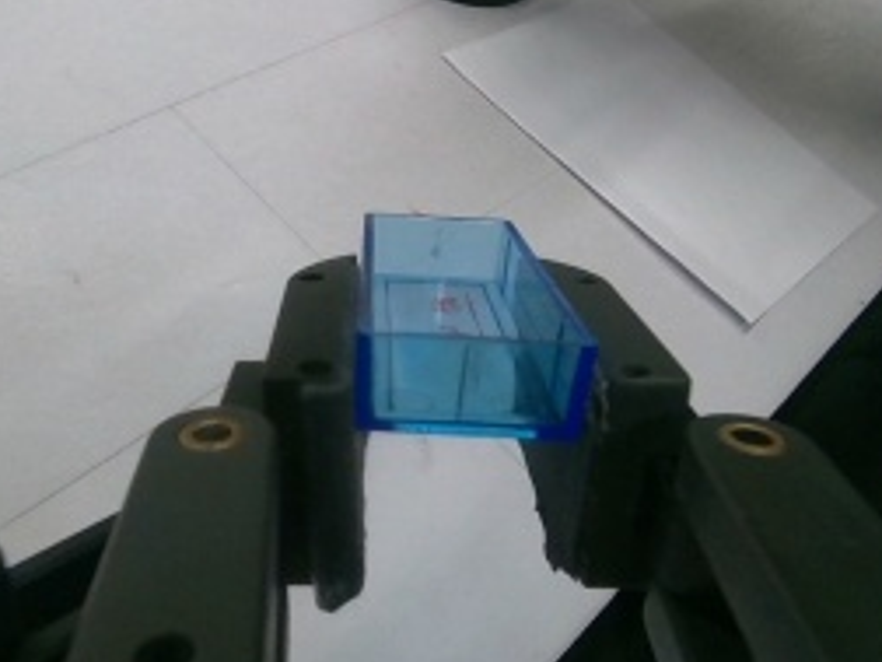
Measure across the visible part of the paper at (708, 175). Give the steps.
Physical size ≈ 14.7 cm
Edge pixels: (528, 21), (813, 265)
Size in pixels = √((813 − 528)² + (265 − 21)²) = 375 px
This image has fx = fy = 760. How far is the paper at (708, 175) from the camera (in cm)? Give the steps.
Distance = focal length × physical size ÷ size in pixels = 760 × 14.7 ÷ 375 = 29.8 cm
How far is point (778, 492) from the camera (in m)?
0.07
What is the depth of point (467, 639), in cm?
18.2
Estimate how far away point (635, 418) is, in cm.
8.6
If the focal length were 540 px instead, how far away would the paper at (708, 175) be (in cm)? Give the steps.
Distance = focal length × physical size ÷ size in pixels = 540 × 14.7 ÷ 375 = 21.2 cm
